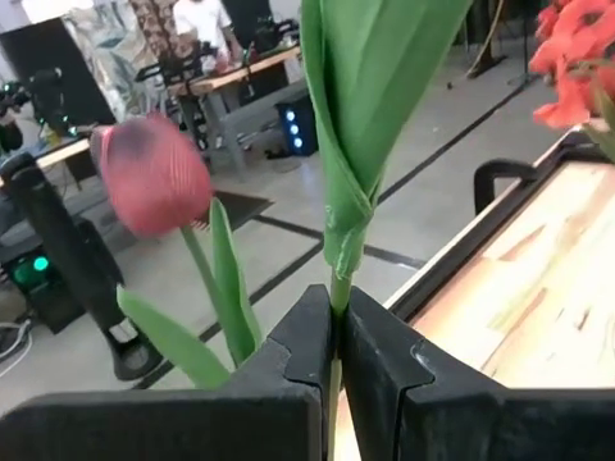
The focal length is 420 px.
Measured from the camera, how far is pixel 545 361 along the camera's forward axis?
395 millimetres

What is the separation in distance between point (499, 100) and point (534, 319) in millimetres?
3670

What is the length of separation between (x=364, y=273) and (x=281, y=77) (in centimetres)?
225.5

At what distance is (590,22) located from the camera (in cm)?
23.4

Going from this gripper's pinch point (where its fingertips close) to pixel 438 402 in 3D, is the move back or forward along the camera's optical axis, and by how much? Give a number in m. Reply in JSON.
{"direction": "back", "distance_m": 0.062}

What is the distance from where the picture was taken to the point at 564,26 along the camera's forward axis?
0.785 feet

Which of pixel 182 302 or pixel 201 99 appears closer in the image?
pixel 182 302

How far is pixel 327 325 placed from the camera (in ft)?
0.266

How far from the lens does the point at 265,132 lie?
3.730 metres

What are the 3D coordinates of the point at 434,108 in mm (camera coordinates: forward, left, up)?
(3903, -1184, 1139)

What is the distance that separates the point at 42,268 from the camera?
7.350 ft

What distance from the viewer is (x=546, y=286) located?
0.477 metres

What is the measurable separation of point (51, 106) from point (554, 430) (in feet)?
10.475

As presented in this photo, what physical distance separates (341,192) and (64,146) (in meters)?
2.726

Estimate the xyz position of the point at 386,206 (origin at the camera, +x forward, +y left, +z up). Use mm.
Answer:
(2551, -478, 144)

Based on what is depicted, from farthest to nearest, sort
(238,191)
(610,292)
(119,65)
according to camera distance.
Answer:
(119,65), (238,191), (610,292)

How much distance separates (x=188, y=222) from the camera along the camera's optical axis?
14.7 cm

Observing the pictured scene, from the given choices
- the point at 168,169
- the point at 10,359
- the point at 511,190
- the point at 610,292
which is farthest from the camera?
the point at 10,359

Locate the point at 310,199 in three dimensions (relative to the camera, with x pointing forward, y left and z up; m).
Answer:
(2.931, -0.019, 0.220)

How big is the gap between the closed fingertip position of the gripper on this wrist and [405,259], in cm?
199.5

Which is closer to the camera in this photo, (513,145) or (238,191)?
(513,145)

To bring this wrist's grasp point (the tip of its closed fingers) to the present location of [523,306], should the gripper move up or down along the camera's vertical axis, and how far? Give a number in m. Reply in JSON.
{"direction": "down", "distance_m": 0.064}

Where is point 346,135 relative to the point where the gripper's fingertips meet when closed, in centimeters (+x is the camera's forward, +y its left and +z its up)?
(-3.2, 0.0, 3.8)

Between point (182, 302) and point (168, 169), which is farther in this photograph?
point (182, 302)

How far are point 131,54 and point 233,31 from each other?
158.6 cm

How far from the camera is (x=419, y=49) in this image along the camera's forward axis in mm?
67

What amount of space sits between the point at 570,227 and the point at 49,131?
294.5 centimetres
